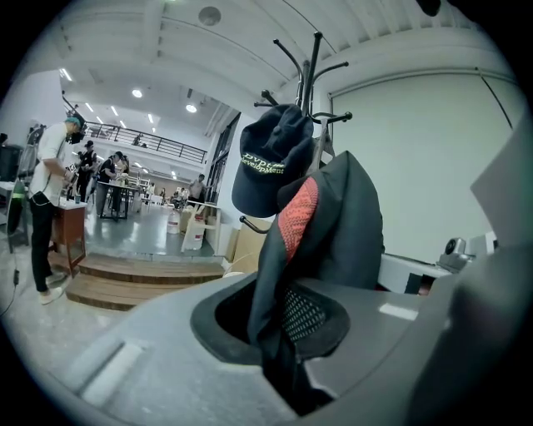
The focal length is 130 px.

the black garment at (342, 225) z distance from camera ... 0.094 m
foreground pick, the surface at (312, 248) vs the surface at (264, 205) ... the surface at (312, 248)
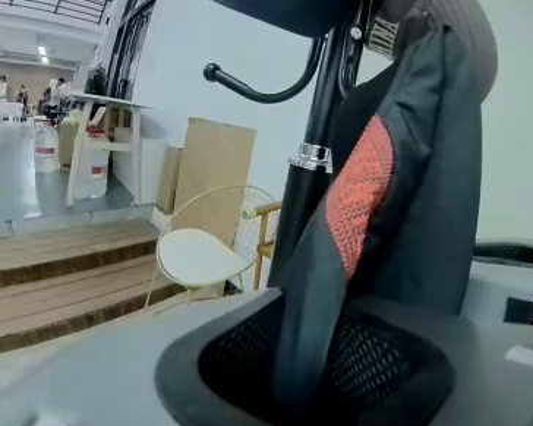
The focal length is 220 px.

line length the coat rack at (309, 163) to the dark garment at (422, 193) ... 0.129 m
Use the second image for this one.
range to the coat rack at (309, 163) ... 0.202 m
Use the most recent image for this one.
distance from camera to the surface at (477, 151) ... 0.071 m
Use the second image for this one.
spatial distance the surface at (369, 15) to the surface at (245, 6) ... 0.121 m
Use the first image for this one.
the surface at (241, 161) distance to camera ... 0.236 m
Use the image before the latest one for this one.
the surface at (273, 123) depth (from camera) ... 0.231 m
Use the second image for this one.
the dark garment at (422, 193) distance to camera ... 0.083 m
